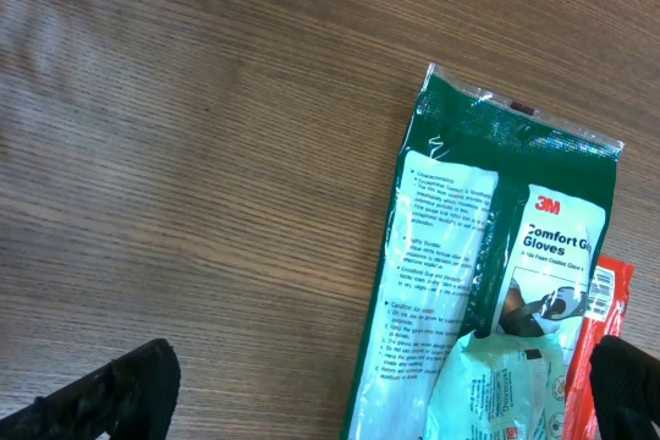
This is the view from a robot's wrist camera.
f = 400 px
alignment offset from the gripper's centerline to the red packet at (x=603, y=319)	right: 5.2 inches and down: 3.5 inches
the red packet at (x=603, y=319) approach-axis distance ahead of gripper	4.7 inches
